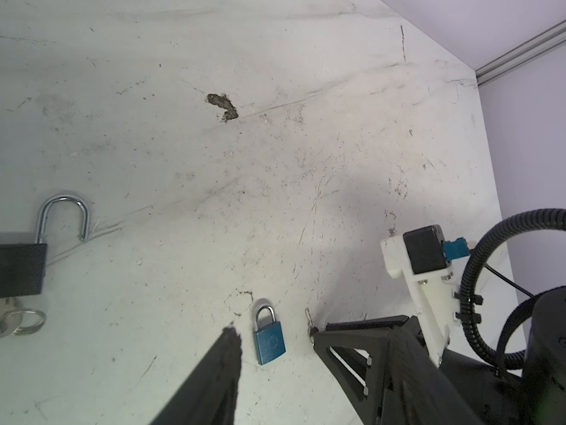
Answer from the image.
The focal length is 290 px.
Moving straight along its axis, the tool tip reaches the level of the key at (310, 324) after 13.1cm.
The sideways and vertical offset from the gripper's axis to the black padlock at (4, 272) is 18.0cm to the left and 2.9cm down.
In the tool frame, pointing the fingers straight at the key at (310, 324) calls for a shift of 0.7cm to the left and 15.3cm down.
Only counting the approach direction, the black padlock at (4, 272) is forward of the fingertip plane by 6.7cm.
